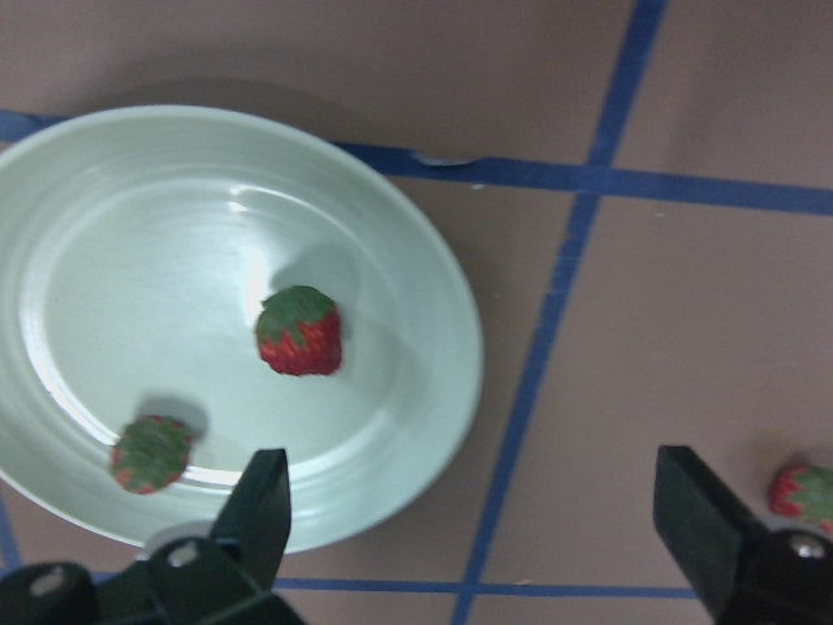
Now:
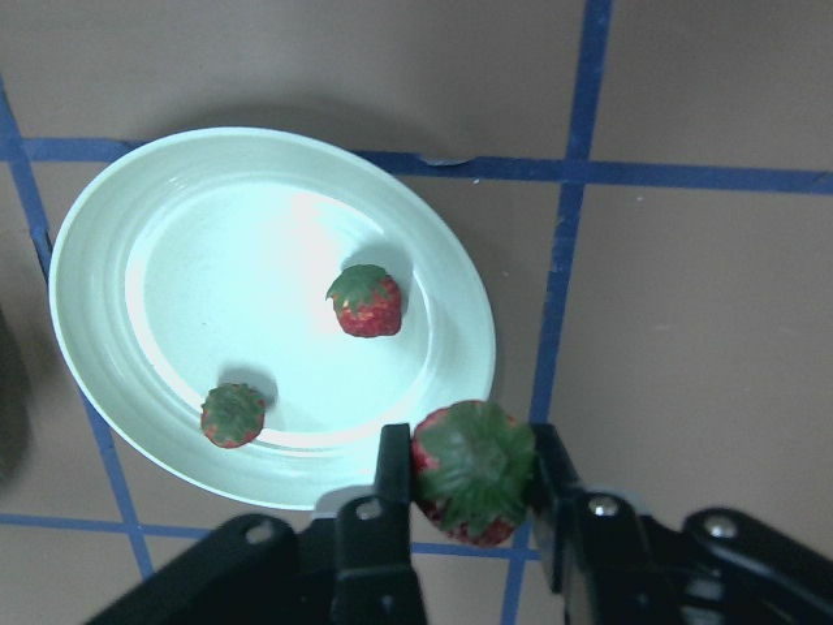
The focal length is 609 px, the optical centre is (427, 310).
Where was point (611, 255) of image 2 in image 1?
[615, 277]
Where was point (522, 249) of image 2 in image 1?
[516, 267]
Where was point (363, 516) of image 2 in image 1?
on the gripper
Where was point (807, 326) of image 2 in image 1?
[811, 357]
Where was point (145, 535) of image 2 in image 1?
hidden
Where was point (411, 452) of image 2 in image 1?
on the gripper
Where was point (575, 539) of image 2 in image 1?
on the gripper
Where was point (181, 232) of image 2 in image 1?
[95, 234]
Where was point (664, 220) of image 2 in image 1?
[677, 240]
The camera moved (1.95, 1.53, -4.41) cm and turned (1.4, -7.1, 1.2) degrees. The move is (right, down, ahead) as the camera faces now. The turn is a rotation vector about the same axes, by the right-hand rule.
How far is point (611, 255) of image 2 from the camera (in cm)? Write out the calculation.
Same point in image 1: (615, 277)
Lens distortion: small
Without the rotation = (615, 277) rotated by (-1.4, 7.1, -1.2) degrees = (701, 286)
Shift in x = 701 − 611 = 90 px
Pixels from centre = 701 − 427 = 274 px
Depth = (focal length × move right − pixels from centre × move ahead) ÷ shift = (609 × 1.95 − 274 × (-4.41)) ÷ 90 = (1187.55 − (-1208.34)) ÷ 90 = 2395.89 ÷ 90 = 26.6 cm
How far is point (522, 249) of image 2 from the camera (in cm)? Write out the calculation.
Same point in image 1: (516, 267)
Lens distortion: small
Without the rotation = (516, 267) rotated by (-1.4, 7.1, -1.2) degrees = (594, 278)
Shift in x = 594 − 522 = 72 px
Pixels from centre = 594 − 427 = 167 px
Depth = (focal length × move right − pixels from centre × move ahead) ÷ shift = (609 × 1.95 − 167 × (-4.41)) ÷ 72 = (1187.55 − (-736.47)) ÷ 72 = 1924.02 ÷ 72 = 26.7 cm
